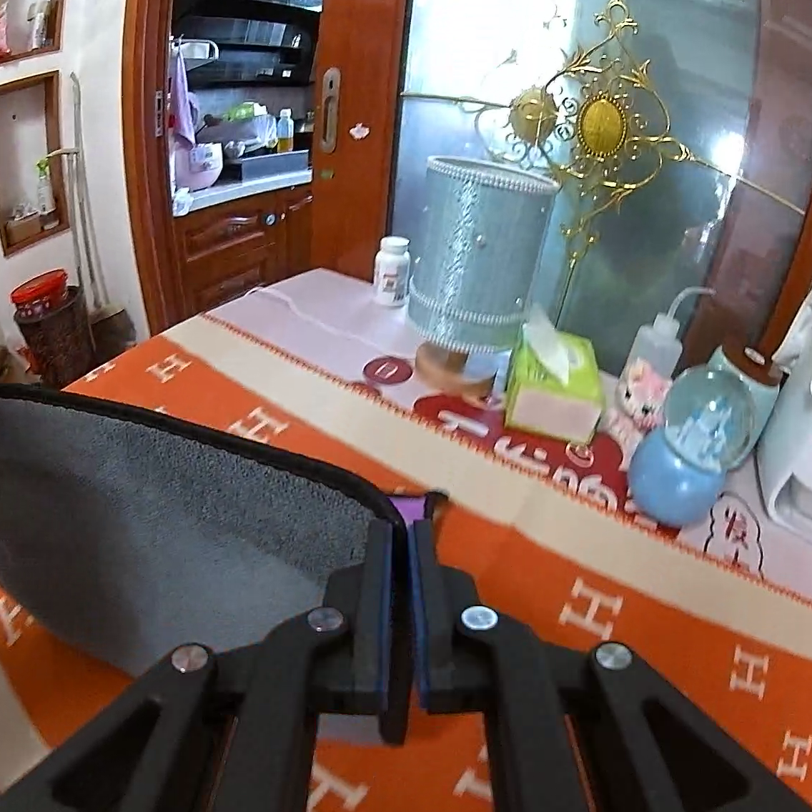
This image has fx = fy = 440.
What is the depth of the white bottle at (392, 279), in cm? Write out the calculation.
Physical size: about 10.6 cm
Opposite edges: (392, 236), (392, 306)
Size in pixels = 306 - 236 = 70 px
Depth = focal length * physical size / size in pixels = 440 * 10.6 / 70 = 66.6 cm
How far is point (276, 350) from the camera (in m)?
0.534
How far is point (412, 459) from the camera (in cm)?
40.9
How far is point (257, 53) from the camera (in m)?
1.498
